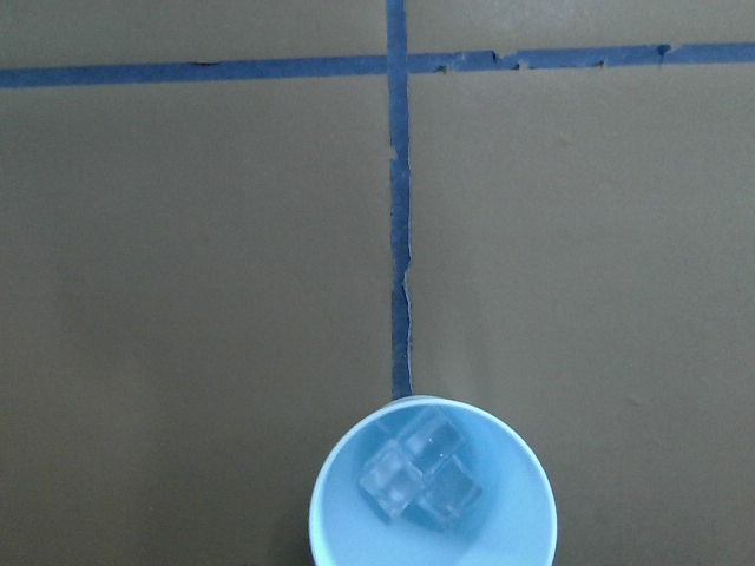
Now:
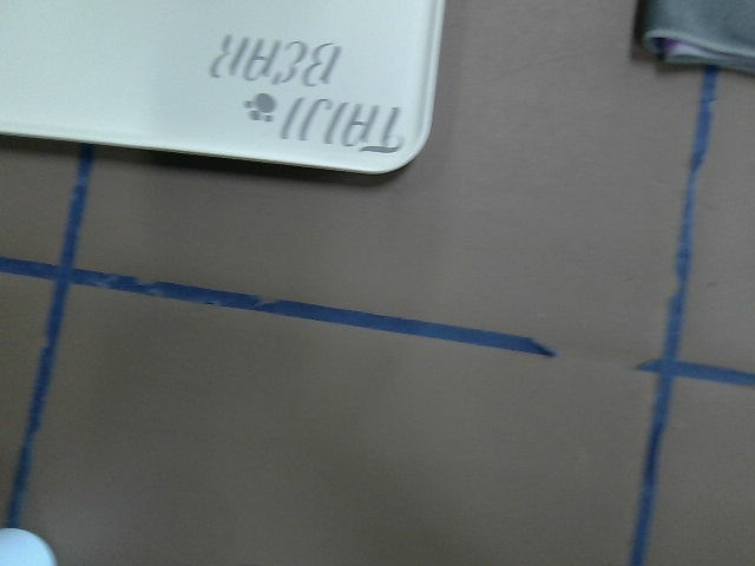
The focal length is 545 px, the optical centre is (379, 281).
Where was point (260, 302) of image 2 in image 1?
[665, 49]
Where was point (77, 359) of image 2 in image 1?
[439, 165]
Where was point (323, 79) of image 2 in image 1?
out of view
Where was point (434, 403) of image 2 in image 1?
out of view
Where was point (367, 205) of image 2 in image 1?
out of view
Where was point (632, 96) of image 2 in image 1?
out of view
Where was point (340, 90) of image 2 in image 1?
out of view
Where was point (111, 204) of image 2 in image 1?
out of view
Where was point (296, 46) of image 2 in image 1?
out of view
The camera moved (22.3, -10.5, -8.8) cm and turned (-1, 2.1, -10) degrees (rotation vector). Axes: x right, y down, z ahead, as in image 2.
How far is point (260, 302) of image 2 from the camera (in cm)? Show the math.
Match in image 1: (665, 49)
Lens distortion: small
With the camera's turn undone = (665, 49) rotated by (1, -2.1, 10) degrees = (678, 93)
Parallax in x = 678 - 260 = 418 px
Pixels from centre = 678 - 379 = 299 px
Depth = (focal length * move right - pixels from centre * move ahead) / parallax = (545 * 22.3 - 299 * (-8.8)) / 418 = (12153.5 - (-2631.2)) / 418 = 14784.7 / 418 = 35.4 cm
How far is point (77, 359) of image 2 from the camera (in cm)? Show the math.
Match in image 1: (439, 165)
Lens distortion: small
With the camera's turn undone = (439, 165) rotated by (1, -2.1, 10) degrees = (439, 166)
Parallax in x = 439 - 77 = 362 px
Pixels from centre = 439 - 379 = 60 px
Depth = (focal length * move right - pixels from centre * move ahead) / parallax = (545 * 22.3 - 60 * (-8.8)) / 362 = (12153.5 - (-528)) / 362 = 12681.5 / 362 = 35.0 cm
